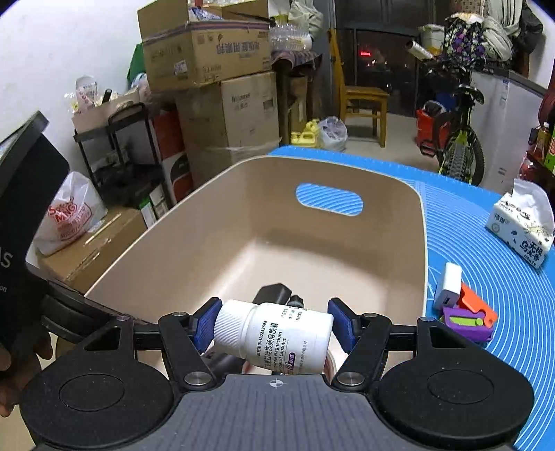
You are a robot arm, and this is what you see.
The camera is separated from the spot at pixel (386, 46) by 2034 mm.
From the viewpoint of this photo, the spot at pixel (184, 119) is 892 mm away.
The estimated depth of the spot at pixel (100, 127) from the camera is 687 mm.
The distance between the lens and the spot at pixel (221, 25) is 614 mm.
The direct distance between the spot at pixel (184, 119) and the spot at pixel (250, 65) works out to 334 mm.
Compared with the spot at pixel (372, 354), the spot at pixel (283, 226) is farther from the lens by 263 mm.
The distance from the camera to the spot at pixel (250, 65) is 831 mm.
